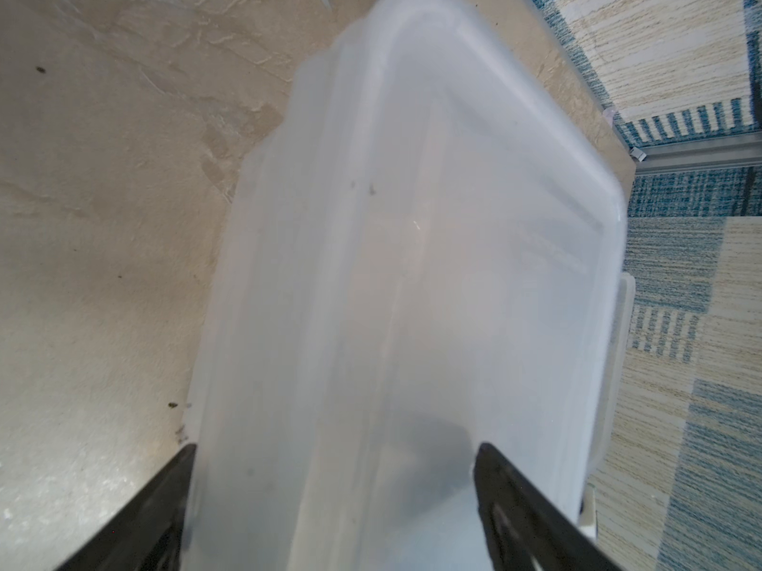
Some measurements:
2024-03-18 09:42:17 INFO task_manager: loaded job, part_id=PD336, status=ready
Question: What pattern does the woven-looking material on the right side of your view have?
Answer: It has a pattern of blocks and short stripes.

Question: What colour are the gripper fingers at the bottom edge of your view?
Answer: The gripper fingers are black.

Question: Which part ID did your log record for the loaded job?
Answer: PD336

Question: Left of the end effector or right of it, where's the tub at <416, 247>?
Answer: right

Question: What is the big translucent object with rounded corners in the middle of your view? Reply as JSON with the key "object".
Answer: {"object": "plastic container"}

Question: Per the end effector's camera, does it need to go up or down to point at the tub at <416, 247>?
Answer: Up, in the image.

